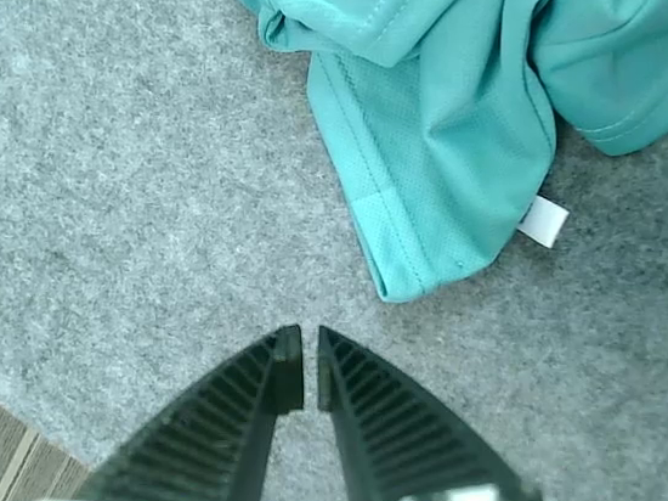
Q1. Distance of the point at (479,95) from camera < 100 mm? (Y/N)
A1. N

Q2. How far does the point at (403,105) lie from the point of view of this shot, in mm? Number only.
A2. 194

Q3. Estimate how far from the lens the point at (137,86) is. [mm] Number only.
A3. 218

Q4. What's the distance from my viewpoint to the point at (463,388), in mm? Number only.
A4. 208

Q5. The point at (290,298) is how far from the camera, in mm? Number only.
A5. 217

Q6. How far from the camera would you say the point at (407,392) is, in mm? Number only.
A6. 109

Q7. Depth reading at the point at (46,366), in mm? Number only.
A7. 242

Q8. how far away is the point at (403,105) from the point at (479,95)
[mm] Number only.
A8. 29

